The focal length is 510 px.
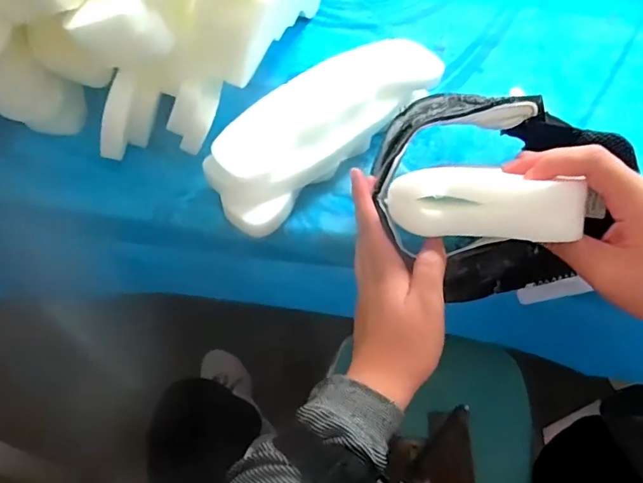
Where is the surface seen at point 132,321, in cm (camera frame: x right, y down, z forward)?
(-42.7, 18.1, 114.4)

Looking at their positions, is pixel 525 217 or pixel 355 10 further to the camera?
pixel 355 10

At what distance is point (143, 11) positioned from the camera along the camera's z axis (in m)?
0.393

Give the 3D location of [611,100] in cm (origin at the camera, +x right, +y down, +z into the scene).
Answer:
(34.2, -16.6, 59.7)

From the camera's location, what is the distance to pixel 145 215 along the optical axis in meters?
0.495

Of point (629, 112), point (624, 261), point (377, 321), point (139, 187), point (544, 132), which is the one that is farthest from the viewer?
point (629, 112)

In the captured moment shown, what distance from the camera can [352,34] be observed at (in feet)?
2.143

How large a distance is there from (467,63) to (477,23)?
7.6 centimetres

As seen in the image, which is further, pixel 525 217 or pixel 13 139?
pixel 13 139

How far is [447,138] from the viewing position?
1.803 feet

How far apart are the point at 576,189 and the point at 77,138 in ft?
1.531

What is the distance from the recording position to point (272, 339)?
1230 mm

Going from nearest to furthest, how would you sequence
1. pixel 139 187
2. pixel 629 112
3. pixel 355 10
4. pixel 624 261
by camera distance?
1. pixel 624 261
2. pixel 139 187
3. pixel 629 112
4. pixel 355 10

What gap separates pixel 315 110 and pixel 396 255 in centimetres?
20.3

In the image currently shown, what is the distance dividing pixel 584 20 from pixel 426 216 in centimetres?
51.0

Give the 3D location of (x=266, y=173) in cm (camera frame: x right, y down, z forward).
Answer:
(-4.9, -6.1, 45.1)

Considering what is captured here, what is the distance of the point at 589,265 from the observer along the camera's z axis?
1.036 ft

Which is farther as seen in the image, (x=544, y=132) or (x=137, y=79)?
(x=137, y=79)

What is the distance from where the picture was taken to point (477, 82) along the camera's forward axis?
0.624 m

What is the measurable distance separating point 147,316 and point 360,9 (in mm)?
808

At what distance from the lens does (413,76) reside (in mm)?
533

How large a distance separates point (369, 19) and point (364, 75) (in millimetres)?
189

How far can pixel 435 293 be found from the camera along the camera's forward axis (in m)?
0.345
